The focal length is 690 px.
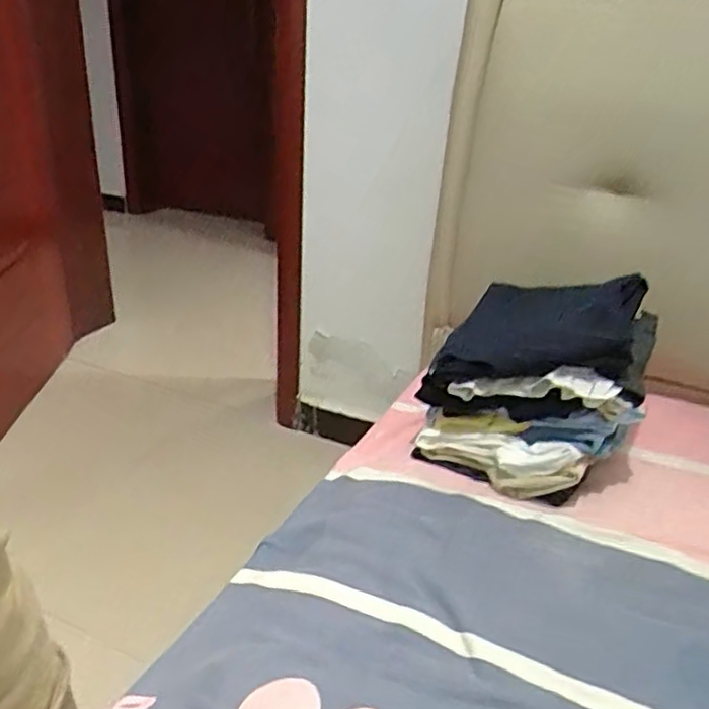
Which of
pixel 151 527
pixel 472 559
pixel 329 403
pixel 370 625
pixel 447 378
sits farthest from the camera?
pixel 151 527

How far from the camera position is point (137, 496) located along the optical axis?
2251mm

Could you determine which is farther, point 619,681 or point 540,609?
point 540,609

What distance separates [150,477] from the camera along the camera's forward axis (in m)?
2.249

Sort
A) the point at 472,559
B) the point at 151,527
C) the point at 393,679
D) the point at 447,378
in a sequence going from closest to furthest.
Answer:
the point at 393,679 < the point at 472,559 < the point at 447,378 < the point at 151,527

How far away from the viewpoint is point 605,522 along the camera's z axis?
0.908 metres

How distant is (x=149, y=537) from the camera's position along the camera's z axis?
7.336ft

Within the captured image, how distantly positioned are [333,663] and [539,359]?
1.586 ft

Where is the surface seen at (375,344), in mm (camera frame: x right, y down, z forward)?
(54, -25, 1781)

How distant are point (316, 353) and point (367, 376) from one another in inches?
5.90

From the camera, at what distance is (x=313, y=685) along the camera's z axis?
0.661 meters

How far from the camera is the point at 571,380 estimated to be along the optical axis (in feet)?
2.929

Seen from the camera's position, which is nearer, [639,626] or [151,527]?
[639,626]

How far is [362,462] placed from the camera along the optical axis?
3.511 feet

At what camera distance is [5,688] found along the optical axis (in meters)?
0.274

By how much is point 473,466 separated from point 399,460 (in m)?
0.127

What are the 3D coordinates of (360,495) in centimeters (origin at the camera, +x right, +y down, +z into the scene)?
(0.8, 19.8, 96.0)

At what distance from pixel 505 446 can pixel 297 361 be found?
100.0 cm

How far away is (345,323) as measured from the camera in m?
1.796

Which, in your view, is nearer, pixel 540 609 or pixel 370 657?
pixel 370 657

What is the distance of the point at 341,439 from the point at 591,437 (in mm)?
1054

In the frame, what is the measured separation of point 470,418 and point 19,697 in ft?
2.489

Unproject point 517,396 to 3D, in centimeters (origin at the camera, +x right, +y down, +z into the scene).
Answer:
(21.9, 5.7, 92.5)
